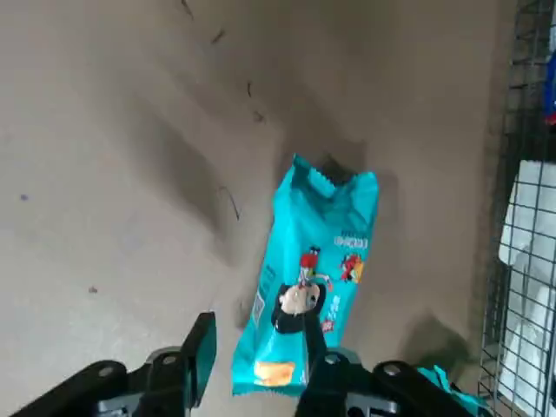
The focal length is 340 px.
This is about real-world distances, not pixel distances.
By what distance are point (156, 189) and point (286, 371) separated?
0.11 metres

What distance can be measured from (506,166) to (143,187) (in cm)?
21.8

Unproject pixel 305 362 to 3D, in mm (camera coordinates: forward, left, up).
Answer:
(138, -11, -63)

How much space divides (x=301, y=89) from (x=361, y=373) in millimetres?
136

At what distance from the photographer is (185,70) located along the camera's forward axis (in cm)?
16.2

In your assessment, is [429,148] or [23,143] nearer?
[23,143]

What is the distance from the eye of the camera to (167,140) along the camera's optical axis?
16.7cm

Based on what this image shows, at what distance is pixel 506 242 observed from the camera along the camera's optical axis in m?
0.20

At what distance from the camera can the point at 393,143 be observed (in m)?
0.19

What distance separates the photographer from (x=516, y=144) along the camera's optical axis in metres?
0.21

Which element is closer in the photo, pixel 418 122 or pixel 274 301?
pixel 274 301

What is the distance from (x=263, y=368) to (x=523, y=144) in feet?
0.67

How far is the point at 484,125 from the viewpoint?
8.02 inches

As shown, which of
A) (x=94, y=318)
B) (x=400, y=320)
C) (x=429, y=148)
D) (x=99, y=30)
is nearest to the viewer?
(x=99, y=30)

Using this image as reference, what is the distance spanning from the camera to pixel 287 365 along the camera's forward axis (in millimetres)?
171

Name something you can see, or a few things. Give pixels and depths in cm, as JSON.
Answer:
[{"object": "teal-blue crinkly chip bag", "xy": [309, 290], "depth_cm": 16.5}]

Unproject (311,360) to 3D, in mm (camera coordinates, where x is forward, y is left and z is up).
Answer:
(113, -11, -51)

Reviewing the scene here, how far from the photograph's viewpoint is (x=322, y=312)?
6.70 inches
